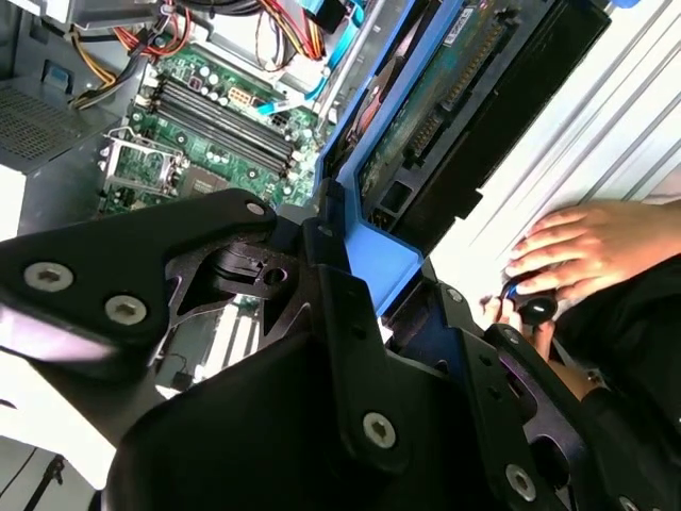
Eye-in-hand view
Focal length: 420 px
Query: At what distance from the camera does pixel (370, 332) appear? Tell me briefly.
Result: Roughly 0.085 meters from the viewpoint.
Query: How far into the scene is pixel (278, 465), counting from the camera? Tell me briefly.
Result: Roughly 0.061 meters.
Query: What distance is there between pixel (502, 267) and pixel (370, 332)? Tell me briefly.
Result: 0.471 meters
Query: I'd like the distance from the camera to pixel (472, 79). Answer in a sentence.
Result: Pixel (472, 79) sits about 0.111 meters away.
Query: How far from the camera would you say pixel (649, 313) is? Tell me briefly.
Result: 0.689 meters from the camera.
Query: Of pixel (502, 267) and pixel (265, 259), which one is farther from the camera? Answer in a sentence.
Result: I'd go with pixel (502, 267).
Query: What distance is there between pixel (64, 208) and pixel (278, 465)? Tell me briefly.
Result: Approximately 0.388 meters.
